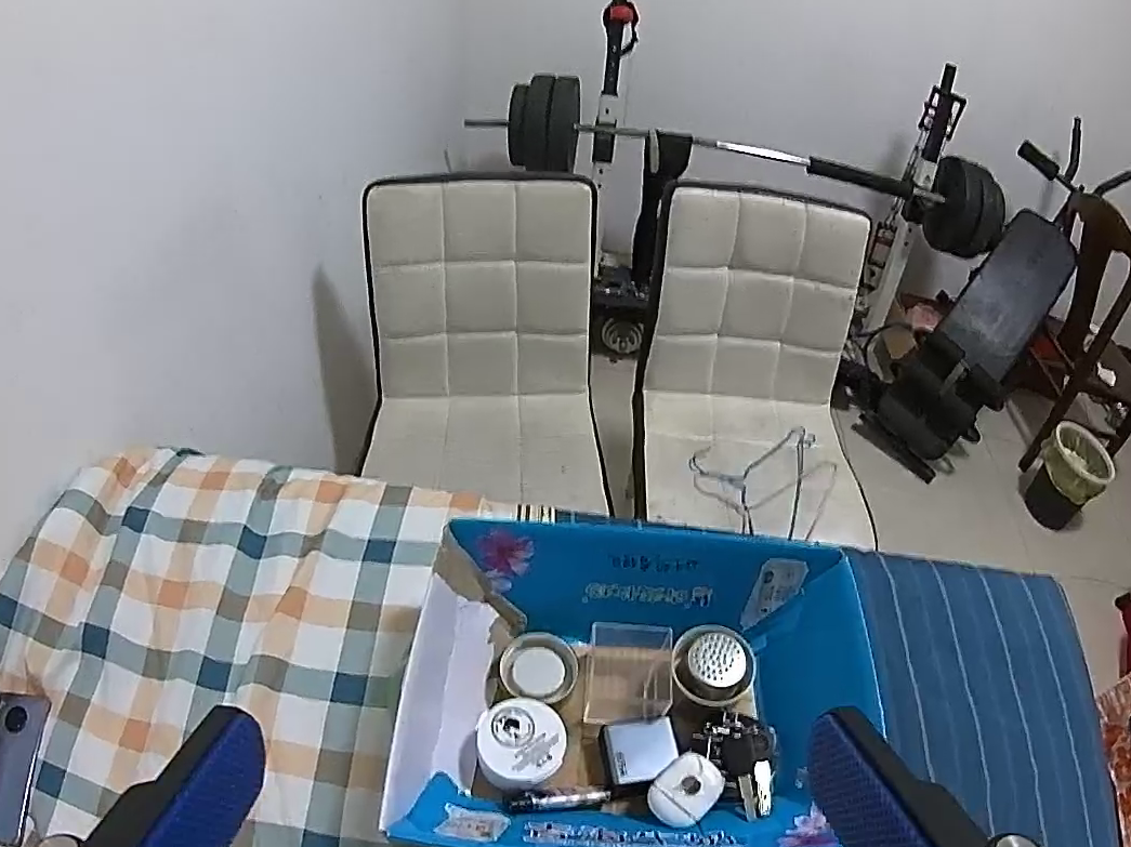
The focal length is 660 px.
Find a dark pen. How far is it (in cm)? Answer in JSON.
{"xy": [559, 799], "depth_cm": 44.8}
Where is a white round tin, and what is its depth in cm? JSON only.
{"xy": [521, 738], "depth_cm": 46.1}
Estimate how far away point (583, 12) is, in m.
1.541
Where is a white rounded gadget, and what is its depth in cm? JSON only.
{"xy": [685, 788], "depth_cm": 43.1}
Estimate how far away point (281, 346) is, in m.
1.064
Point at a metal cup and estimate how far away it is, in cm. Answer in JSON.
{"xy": [714, 664], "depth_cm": 48.0}
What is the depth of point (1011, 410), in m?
1.911
